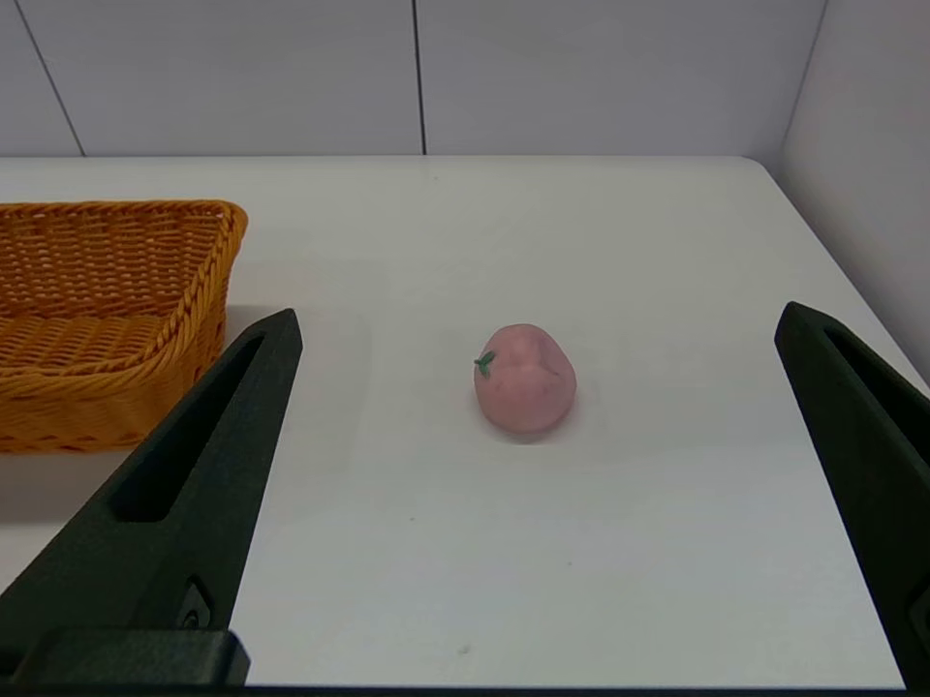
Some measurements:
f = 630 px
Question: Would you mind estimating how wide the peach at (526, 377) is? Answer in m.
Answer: ~0.074 meters

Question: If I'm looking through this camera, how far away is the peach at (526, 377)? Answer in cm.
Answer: ~44.1 centimeters

